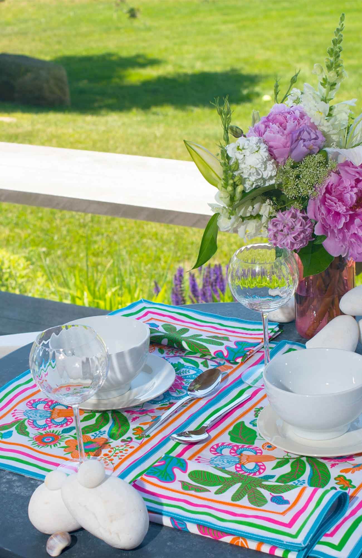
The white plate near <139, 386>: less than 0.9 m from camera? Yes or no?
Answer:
No
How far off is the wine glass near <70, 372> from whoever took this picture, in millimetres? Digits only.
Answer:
1329
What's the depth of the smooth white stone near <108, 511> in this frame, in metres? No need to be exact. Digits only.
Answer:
1.19
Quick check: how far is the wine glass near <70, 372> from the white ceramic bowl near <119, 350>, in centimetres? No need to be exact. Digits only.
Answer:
23
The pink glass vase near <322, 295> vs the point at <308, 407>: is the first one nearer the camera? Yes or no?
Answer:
No
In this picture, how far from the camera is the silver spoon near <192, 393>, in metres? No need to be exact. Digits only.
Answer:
1.49
